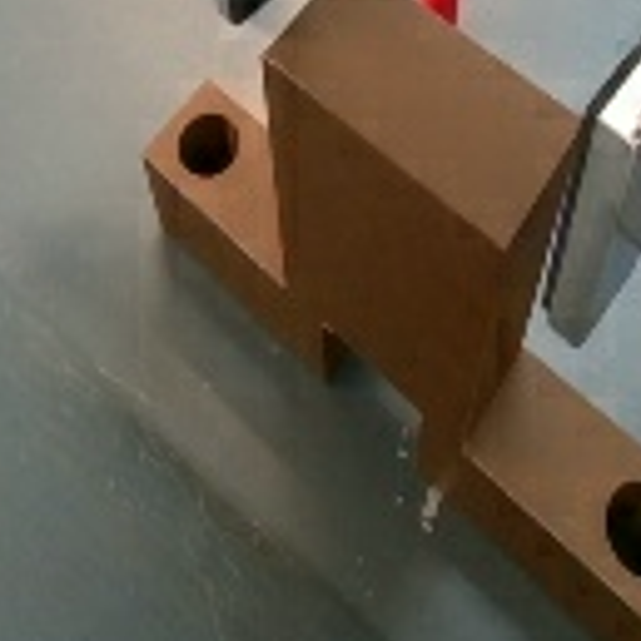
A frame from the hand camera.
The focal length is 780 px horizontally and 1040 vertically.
In camera coordinates, the surface at (x=236, y=42) has a depth of 29.9 cm.
In camera coordinates, the surface at (x=633, y=196) has a depth of 11.1 cm.
In camera coordinates, the surface at (x=121, y=489) has a depth of 20.5 cm.
In camera coordinates, the surface at (x=7, y=529) has a depth of 18.0 cm.
In camera coordinates, the surface at (x=96, y=57) has a depth of 30.0 cm.
